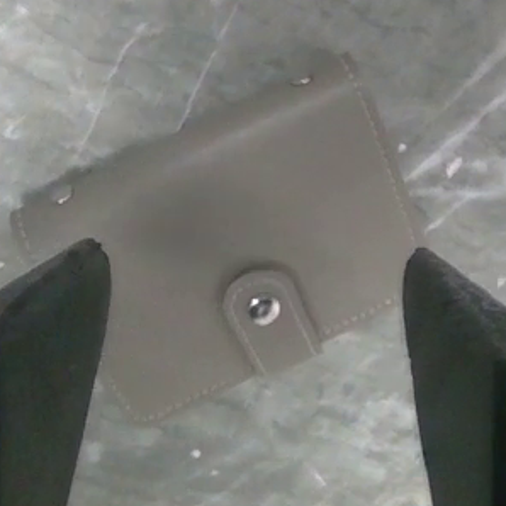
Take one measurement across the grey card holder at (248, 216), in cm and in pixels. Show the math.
Physical size ≈ 7.9 cm
Edge pixels: (176, 134), (286, 367)
Size in pixels = √((286 - 176)² + (367 - 134)²) = 258 px
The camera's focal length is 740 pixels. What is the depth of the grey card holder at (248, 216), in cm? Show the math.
Depth = focal length × physical size / size in pixels = 740 × 7.9 / 258 = 22.7 cm
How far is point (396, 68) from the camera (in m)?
0.22
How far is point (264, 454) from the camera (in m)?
0.26
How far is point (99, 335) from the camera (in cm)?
14.1
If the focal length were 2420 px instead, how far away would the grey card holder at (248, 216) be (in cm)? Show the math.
Depth = focal length × physical size / size in pixels = 2420 × 7.9 / 258 = 74.1 cm
